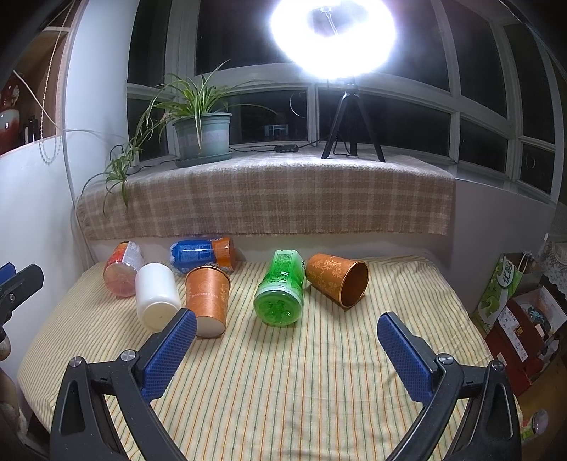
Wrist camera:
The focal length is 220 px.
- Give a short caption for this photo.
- Cups and cans on a striped tablecloth
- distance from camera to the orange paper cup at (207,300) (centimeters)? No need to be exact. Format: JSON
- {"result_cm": 26}
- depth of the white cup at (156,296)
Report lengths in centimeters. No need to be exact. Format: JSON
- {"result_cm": 25}
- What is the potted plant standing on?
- A cloth-covered ledge by the window
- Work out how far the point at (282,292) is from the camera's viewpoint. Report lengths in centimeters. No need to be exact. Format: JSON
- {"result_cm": 27}
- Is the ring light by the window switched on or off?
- The ring light is switched on and shining brightly.
